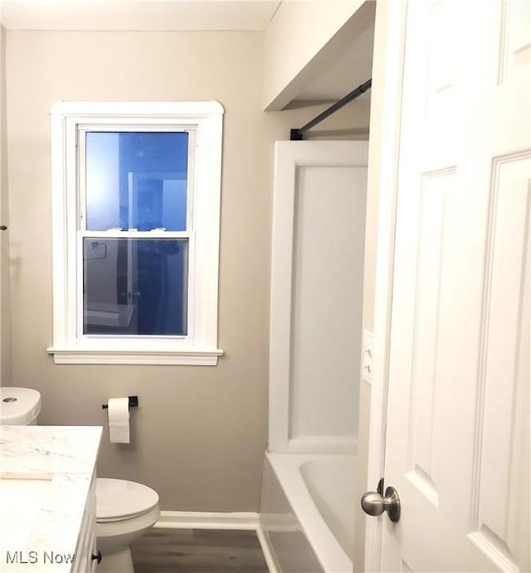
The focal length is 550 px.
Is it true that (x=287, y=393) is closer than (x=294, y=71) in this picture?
No

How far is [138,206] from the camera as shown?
115 inches

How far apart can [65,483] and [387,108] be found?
1.18 m

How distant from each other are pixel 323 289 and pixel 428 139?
1789 millimetres

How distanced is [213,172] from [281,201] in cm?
38

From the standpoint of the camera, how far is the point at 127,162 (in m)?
2.89

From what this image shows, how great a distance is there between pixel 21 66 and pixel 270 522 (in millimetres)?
2530

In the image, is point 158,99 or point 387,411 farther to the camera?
point 158,99

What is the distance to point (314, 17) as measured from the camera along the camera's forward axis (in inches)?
70.9

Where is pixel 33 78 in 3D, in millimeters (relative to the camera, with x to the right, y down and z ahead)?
(-1149, -1029, 2736)

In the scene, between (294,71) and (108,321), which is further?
(108,321)

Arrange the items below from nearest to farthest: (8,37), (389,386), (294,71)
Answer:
(389,386) < (294,71) < (8,37)

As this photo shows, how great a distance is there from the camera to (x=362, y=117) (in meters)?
2.81

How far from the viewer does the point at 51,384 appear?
113 inches

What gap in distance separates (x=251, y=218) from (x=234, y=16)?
3.11 feet

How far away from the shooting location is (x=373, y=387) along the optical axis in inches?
51.9

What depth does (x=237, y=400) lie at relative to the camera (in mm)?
2912

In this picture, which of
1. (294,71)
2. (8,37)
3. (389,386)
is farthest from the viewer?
(8,37)

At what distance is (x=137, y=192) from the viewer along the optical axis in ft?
9.52

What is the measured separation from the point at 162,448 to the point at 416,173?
225 cm

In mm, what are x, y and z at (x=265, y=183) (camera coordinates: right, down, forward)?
(-2, -523, 2818)

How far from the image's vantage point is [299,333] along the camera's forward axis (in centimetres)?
285

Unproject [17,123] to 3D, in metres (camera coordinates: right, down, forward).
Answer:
(-1.23, -0.81, 2.75)
